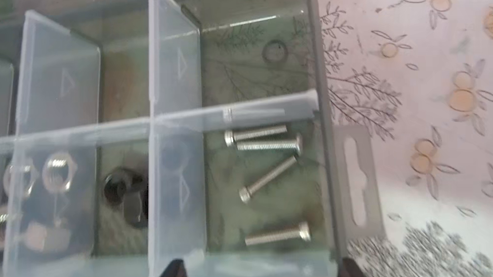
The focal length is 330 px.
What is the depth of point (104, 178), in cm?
19.7
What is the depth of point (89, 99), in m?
0.212
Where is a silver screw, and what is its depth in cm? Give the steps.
Position in the image: (246, 191)
Edge pixels: (240, 198), (293, 155)
Span in pixels = sqrt((293 - 240)^2 + (198 - 155)^2) = 68 px
Actual span: about 3.7 cm
Depth = focal length * actual span / span in pixels = 330 * 3.7 / 68 = 18.0 cm
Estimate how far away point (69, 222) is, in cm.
18.5
